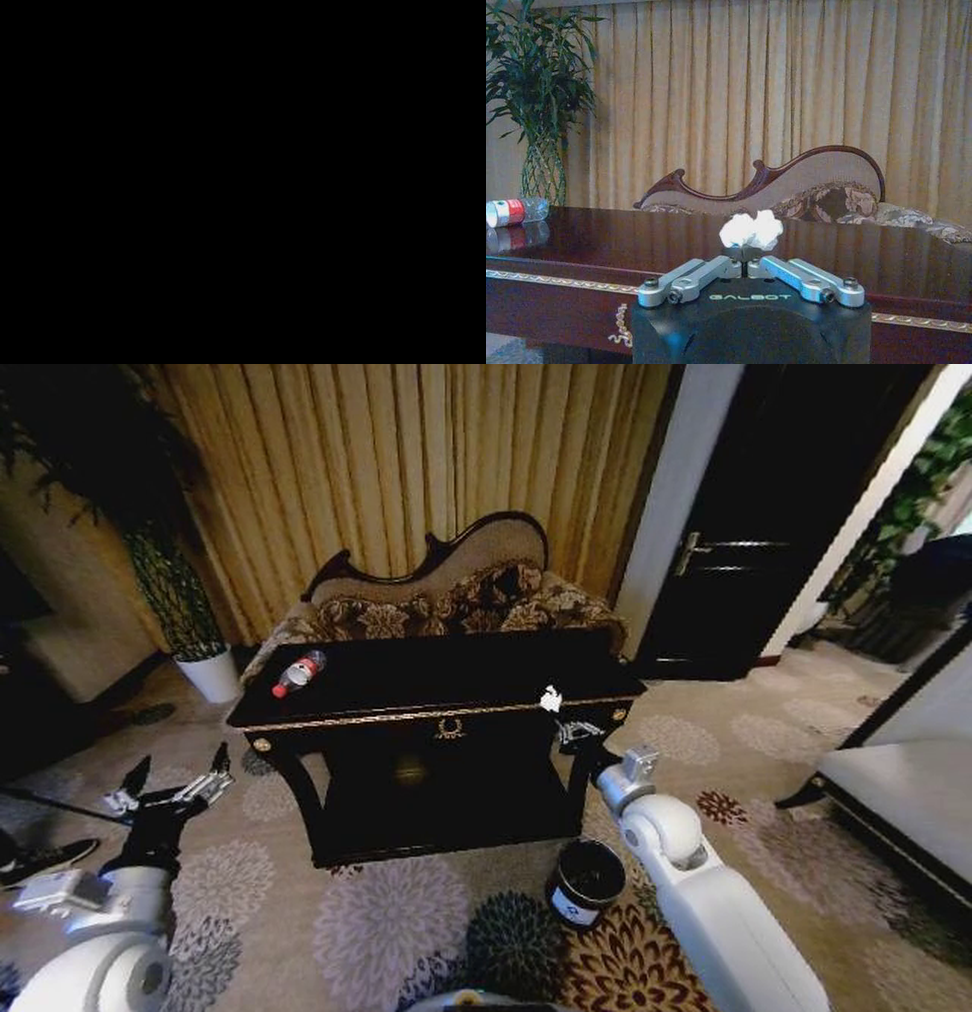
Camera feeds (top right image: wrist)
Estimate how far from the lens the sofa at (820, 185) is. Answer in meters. approx. 1.718 meters
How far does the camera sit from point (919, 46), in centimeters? approx. 227.6 centimeters
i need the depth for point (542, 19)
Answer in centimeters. approx. 228.1 centimeters
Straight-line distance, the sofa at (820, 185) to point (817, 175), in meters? approx. 0.194 meters
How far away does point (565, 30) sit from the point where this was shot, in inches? approx. 103.1 inches
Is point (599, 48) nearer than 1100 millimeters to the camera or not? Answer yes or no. no
